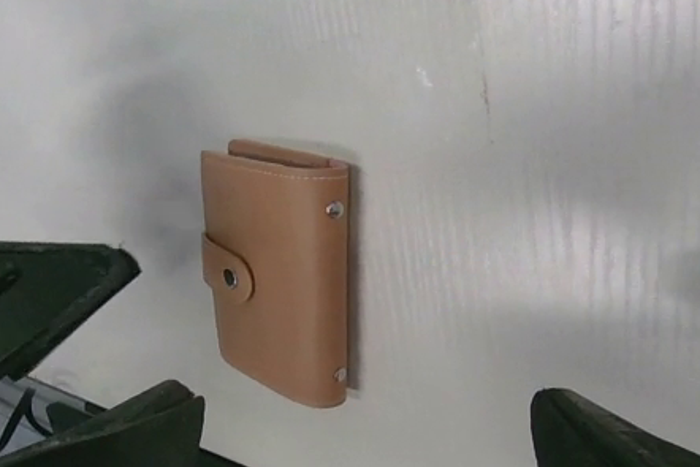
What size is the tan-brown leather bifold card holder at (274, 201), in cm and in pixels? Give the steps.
Real size ≈ 10.6 cm
Edge pixels: (275, 148), (275, 390)
Size in pixels = 390 − 148 = 242 px
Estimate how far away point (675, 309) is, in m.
0.181
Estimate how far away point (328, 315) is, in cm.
25.2
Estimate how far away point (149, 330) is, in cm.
37.6
